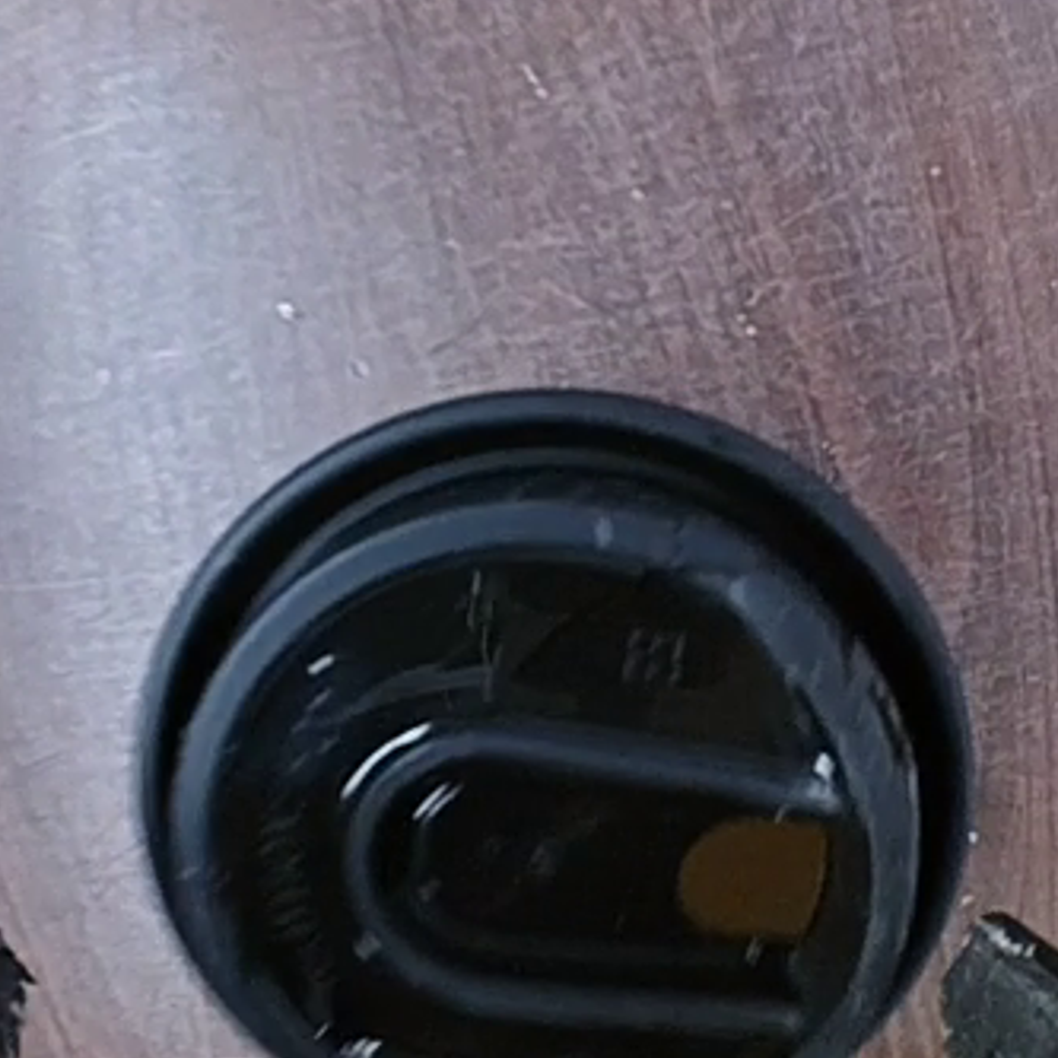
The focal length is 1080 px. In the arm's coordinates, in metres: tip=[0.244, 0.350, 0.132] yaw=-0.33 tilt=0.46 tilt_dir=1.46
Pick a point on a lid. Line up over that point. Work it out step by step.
Lid: at (557, 745)
Spot straight below the gripper: (489, 1000)
Error right in the image ≈ 0.007 m
Error up in the image ≈ 0.027 m
Image right, in the arm's axes = (cos(yaw), sin(yaw)) = (cos(-0.33), sin(-0.33)) = (0.946, -0.324)
Image up, in the arm's axes = (-sin(yaw), cos(yaw)) = (0.324, 0.946)
Move = error right * image right + error up * image up = 0.007 * (0.946, -0.324) + 0.027 * (0.324, 0.946) = (0.015, 0.023) m
Target = tip + move = (0.244, 0.350) + (0.015, 0.023) = (0.259, 0.373) m
Length of the move = sqrt(0.015^2 + 0.023^2) = 0.027 m
Lined up to begin with (within 0.02 m)? 0.027 >= 0.02, so no
